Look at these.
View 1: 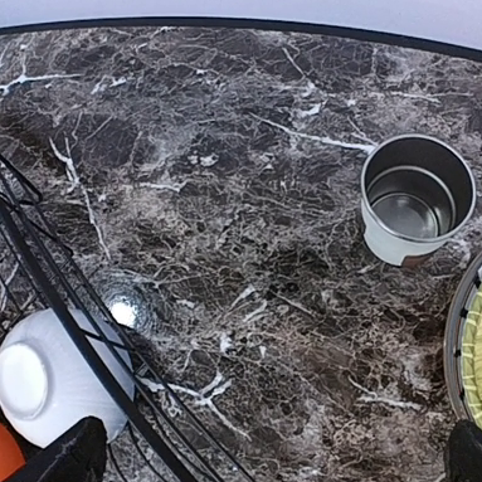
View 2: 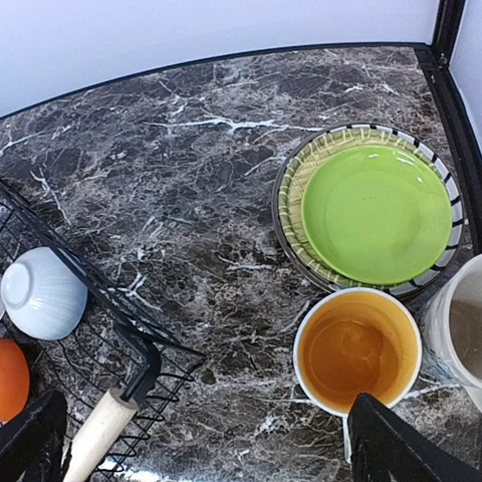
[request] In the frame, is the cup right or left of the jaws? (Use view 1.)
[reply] Right
